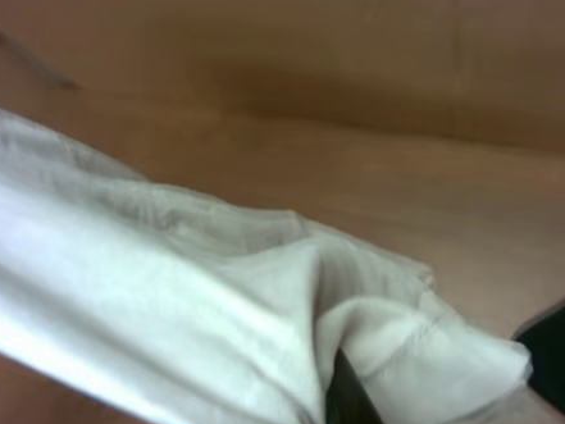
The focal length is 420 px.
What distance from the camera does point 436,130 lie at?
0.614 metres

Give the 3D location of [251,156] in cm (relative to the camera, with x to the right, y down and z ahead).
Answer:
(-5.1, -9.5, 72.9)

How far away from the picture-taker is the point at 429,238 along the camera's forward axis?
1.834ft

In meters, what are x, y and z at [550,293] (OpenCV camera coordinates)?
(0.326, 0.100, 0.478)

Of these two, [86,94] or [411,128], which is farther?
[86,94]

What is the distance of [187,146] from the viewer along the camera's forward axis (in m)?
0.789

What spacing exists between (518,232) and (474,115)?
0.169 metres

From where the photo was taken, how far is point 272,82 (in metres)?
0.664

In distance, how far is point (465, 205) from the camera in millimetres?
563

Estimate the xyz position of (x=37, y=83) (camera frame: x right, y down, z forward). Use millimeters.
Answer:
(-559, -295, 999)

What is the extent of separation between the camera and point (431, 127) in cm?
61.2

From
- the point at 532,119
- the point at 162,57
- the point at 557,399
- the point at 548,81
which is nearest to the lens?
the point at 557,399

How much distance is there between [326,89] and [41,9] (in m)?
0.496

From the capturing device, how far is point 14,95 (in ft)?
3.196

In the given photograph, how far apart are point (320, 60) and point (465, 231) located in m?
0.307

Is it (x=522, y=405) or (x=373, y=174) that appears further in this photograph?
(x=373, y=174)

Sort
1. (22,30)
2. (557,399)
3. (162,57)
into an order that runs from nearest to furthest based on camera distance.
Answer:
(557,399), (162,57), (22,30)

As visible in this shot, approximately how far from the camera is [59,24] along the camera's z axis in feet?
2.448

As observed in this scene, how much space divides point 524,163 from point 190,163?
21.62 inches

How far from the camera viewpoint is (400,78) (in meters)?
0.544

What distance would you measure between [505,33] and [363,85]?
0.202 m

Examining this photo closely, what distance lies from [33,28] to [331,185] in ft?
2.031

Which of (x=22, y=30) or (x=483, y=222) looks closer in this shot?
(x=483, y=222)
